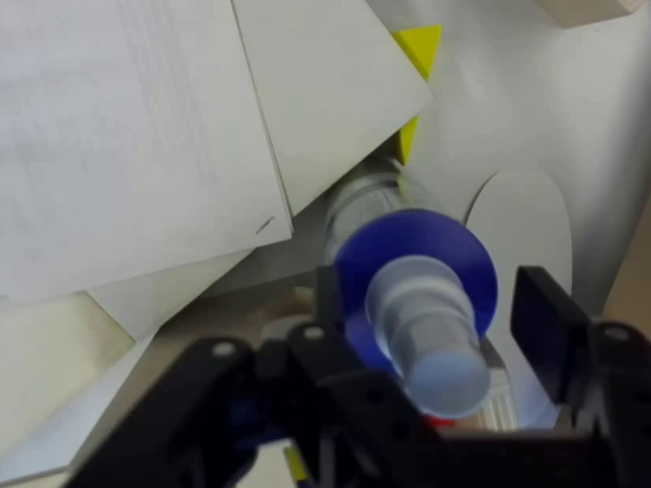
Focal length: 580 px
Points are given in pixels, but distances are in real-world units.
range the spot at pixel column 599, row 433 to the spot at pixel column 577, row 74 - 254 mm.
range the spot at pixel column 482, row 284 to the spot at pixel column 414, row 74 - 125 mm.
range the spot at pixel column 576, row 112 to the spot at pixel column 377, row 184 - 141 mm.
